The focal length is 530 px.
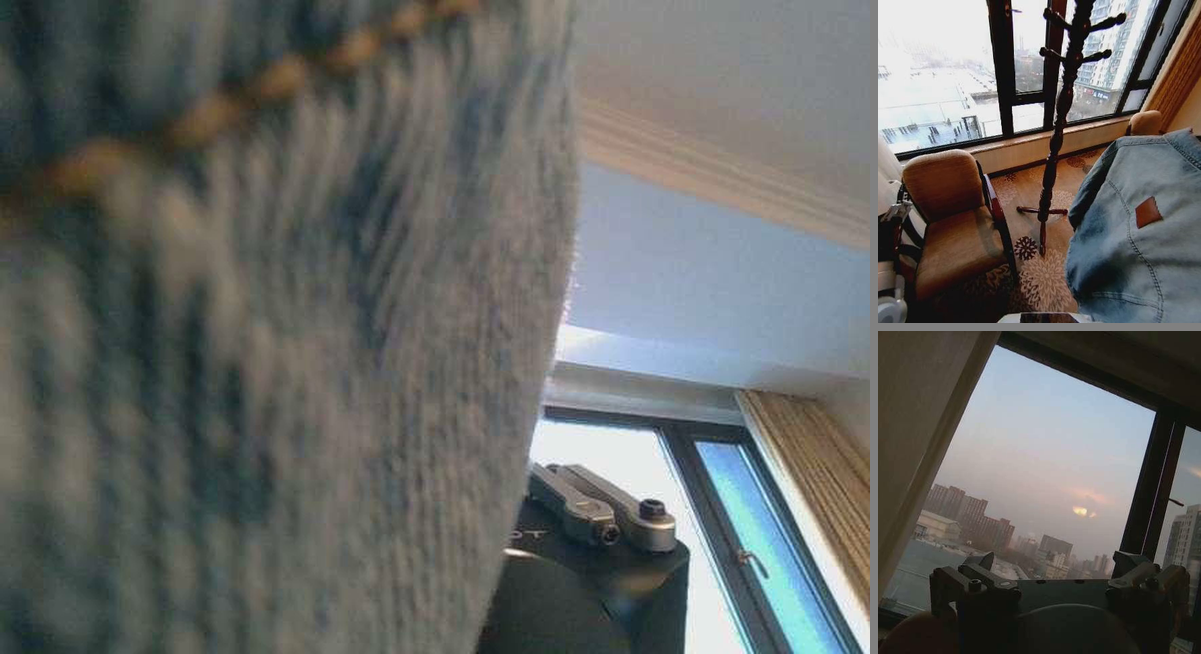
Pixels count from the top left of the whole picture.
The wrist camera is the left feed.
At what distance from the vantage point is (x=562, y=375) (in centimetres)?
219.1

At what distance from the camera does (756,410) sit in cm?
242.5

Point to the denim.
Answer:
(271, 341)
